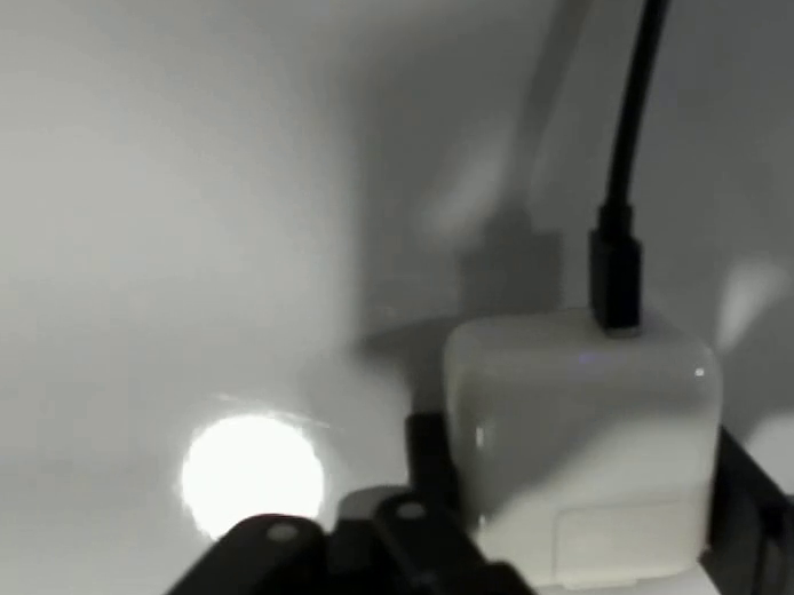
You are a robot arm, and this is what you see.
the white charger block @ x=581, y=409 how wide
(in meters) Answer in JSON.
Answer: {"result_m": 0.045}
